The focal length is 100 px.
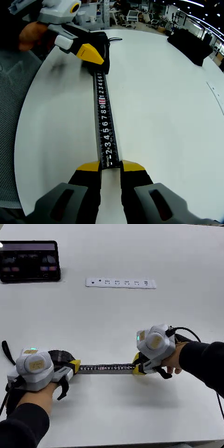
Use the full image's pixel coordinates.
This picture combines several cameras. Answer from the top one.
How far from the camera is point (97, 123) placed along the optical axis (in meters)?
0.139

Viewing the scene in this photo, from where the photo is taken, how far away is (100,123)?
0.451 ft

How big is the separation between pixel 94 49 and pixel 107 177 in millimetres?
203

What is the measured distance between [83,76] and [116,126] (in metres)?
0.132

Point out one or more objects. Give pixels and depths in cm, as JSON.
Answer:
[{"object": "drawn-out black numbered blade", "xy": [103, 117], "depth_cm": 14.3}]

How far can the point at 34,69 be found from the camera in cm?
22.7

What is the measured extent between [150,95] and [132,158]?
0.393 ft

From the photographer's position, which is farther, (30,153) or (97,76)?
(97,76)

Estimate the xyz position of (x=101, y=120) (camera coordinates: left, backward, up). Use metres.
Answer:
(0.015, -0.140, -0.012)

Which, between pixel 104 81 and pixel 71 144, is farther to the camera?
pixel 104 81

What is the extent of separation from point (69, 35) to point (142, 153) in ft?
0.756

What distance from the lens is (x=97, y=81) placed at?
0.177 m

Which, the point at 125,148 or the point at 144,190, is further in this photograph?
the point at 125,148

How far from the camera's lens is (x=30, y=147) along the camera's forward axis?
0.405 feet

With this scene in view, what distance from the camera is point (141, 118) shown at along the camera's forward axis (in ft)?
0.512

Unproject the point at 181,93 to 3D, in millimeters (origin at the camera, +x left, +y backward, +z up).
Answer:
(-161, -188, 45)

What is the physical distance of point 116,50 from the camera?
0.266m

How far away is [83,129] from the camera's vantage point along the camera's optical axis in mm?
145
